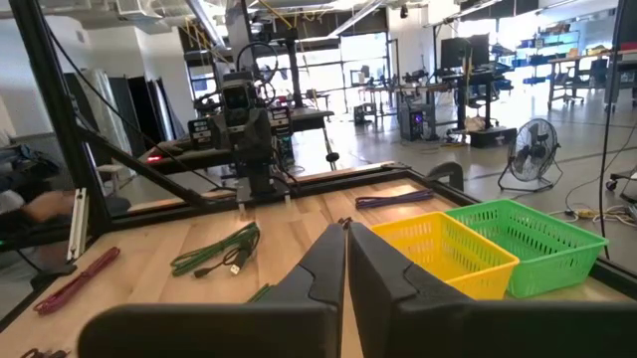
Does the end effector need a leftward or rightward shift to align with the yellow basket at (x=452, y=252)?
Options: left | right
right
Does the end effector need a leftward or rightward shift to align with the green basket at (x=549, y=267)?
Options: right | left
right
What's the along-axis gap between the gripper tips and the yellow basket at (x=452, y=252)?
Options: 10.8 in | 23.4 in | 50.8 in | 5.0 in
10.8 in
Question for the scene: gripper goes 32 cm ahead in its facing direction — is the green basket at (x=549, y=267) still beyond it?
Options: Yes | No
No
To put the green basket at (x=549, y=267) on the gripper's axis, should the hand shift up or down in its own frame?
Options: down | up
down
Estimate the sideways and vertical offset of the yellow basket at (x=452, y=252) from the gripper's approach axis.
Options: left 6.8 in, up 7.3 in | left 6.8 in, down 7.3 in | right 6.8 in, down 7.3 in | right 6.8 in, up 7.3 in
right 6.8 in, down 7.3 in
